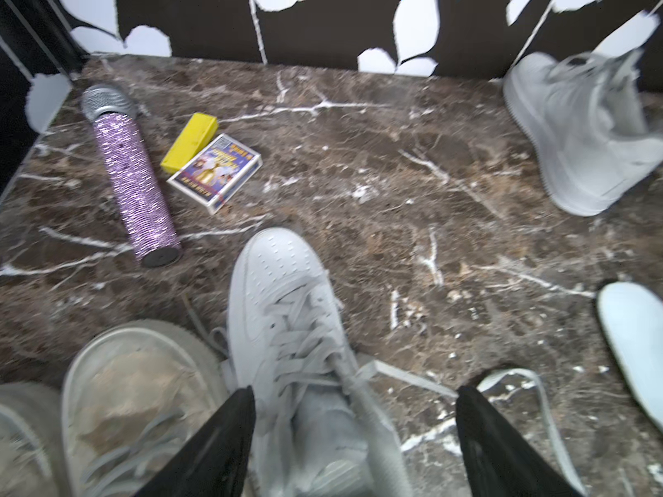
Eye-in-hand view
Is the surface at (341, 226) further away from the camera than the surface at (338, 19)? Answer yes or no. no
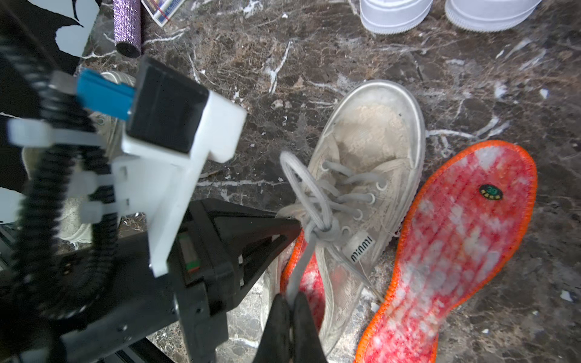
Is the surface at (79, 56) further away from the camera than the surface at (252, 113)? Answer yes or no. yes
